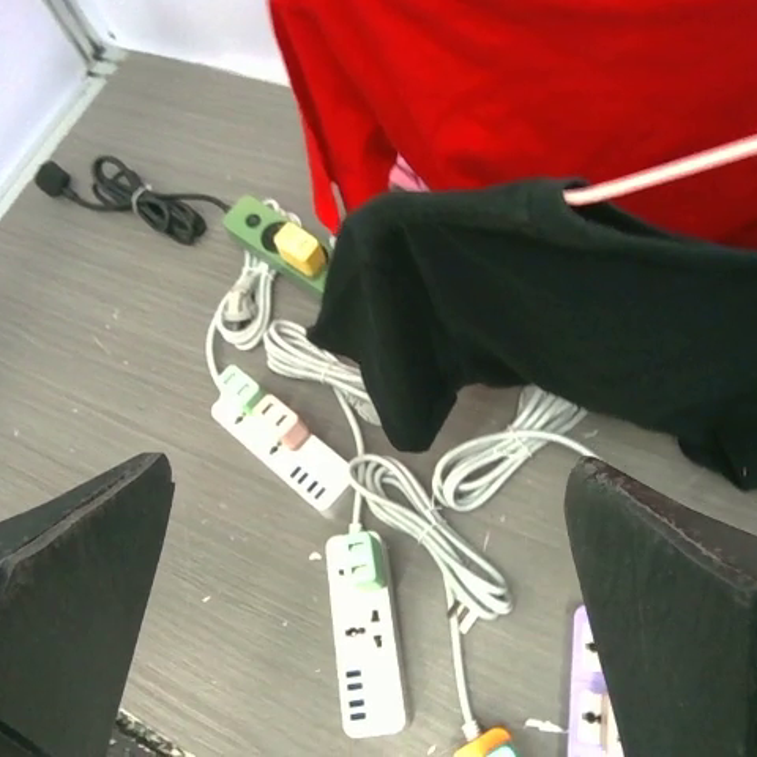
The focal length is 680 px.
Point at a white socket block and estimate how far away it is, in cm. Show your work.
Position in the image: (368, 655)
Edges: (333, 638), (396, 632)
Apparent size = √((396 − 333)² + (638 − 632)²) = 63 px
Physical size ≈ 5.2 cm
Depth = focal length × physical size / apparent size = 680 × 5.2 / 63 = 56.1 cm
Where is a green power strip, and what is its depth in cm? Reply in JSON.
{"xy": [253, 220], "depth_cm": 71.9}
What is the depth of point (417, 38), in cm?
42.8
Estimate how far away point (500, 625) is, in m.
0.564
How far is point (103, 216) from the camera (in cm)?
83.2
